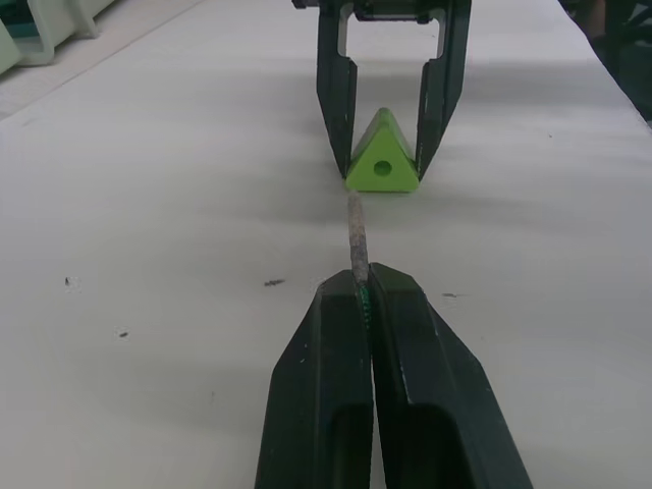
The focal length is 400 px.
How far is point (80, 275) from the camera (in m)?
0.153
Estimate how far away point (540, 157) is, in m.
0.190
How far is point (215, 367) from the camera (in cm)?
11.8
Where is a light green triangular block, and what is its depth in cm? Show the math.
Position in the image: (381, 167)
Edges: (381, 190), (384, 108)
Apparent size = √((384 - 381)² + (190 - 108)²) = 82 px
True size ≈ 3.5 cm
Depth = focal length × true size / apparent size = 400 × 3.5 / 82 = 17.1 cm
